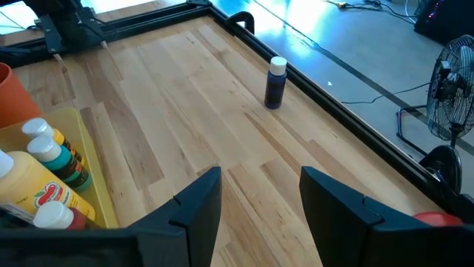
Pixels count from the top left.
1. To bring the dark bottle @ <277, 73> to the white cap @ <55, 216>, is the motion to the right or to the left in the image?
Left
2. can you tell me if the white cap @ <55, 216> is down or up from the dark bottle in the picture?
Down
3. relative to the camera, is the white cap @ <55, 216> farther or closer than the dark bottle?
Closer
